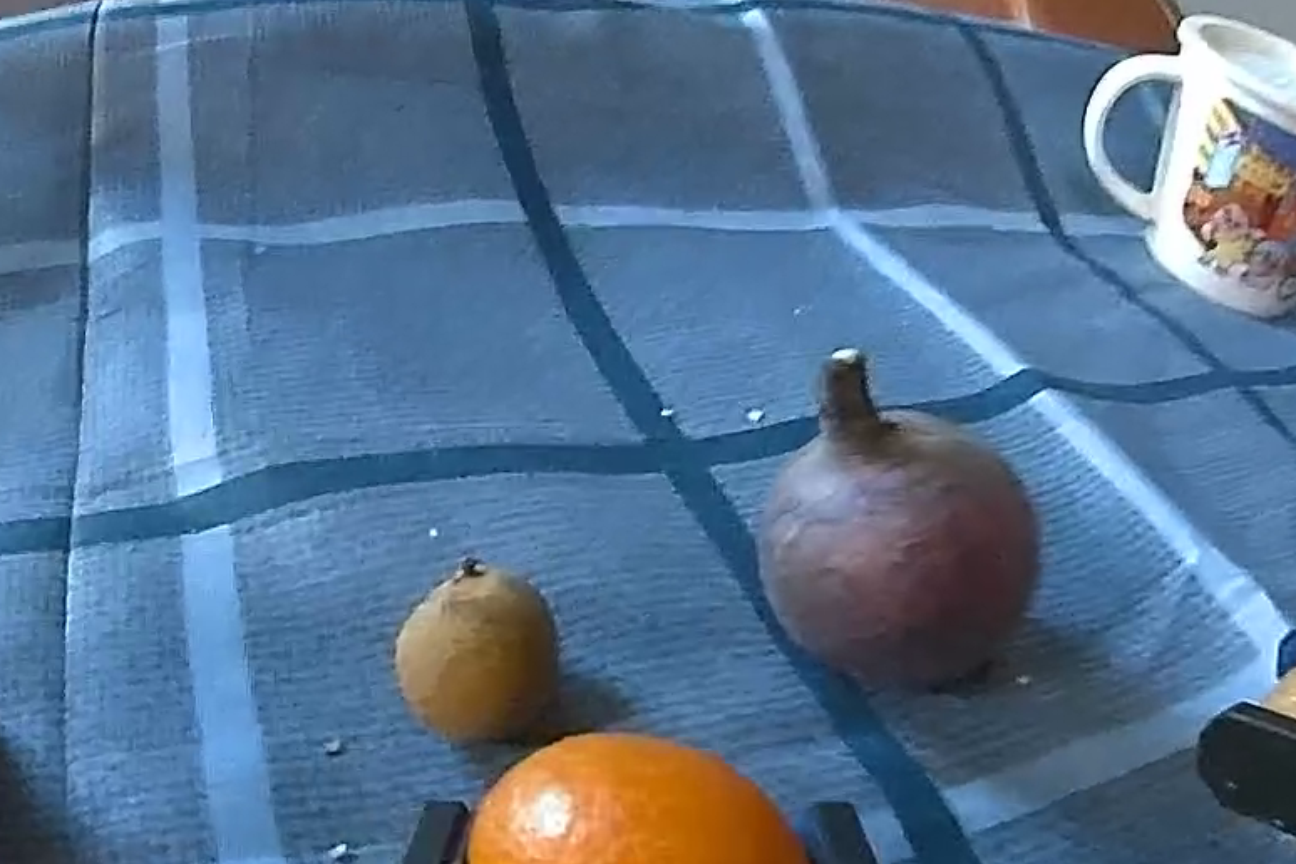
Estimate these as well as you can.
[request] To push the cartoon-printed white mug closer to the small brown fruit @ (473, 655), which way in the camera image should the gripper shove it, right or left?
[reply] Left.
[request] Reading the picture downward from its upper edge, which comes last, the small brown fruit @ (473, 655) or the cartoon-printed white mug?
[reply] The small brown fruit.
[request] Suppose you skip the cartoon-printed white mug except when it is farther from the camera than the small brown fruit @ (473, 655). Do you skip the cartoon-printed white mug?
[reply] No.
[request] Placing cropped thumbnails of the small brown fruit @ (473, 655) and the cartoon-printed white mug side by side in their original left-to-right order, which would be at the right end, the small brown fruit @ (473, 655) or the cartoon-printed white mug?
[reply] The cartoon-printed white mug.
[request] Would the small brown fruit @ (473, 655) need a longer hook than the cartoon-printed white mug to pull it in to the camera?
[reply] No.
